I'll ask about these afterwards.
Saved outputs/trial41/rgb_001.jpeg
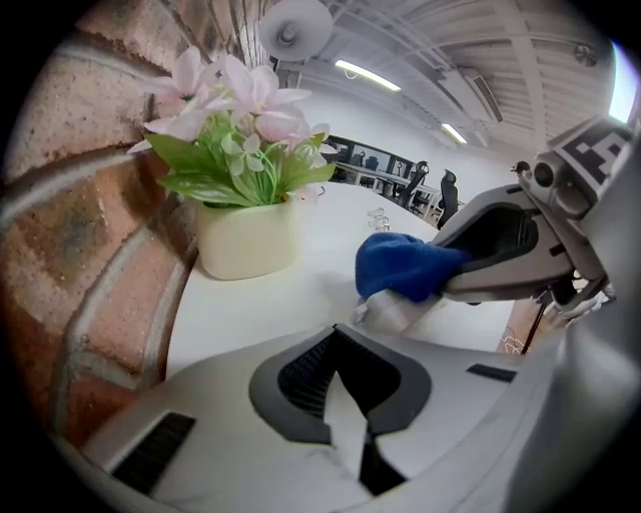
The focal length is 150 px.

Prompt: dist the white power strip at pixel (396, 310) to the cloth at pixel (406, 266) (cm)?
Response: 3

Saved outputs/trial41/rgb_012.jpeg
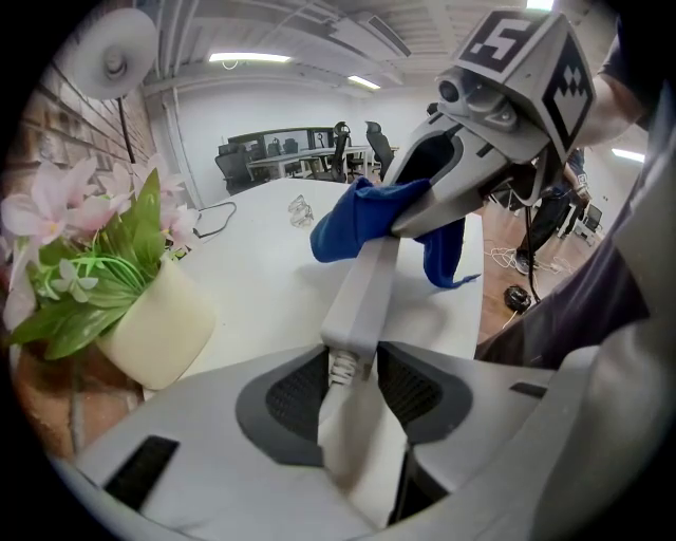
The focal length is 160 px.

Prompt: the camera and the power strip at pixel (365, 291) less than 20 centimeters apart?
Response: Yes.

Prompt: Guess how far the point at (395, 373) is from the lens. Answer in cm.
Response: 8

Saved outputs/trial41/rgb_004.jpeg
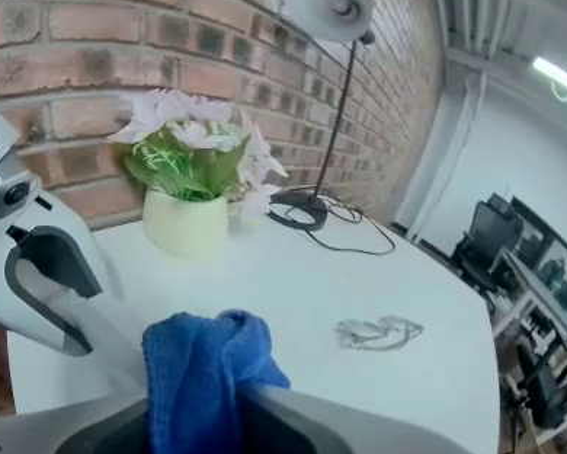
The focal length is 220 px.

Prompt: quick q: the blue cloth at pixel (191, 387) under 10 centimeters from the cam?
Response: Yes.

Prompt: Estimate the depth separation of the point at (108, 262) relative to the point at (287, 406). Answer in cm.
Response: 14

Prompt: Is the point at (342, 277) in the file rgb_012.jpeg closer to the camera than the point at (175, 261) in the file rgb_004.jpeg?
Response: Yes.

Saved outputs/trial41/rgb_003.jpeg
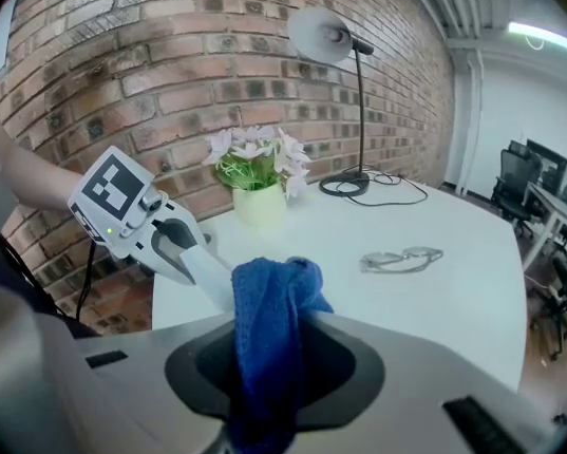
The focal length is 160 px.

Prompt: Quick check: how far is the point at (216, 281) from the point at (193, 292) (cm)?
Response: 6

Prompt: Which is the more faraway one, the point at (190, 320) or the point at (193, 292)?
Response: point at (193, 292)

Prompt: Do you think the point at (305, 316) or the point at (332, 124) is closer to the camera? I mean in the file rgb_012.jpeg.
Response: point at (305, 316)

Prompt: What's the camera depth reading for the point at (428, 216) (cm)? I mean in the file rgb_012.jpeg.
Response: 10

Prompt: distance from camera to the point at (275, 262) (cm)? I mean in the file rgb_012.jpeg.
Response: 21

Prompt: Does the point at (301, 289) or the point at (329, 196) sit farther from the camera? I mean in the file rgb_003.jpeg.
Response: point at (329, 196)

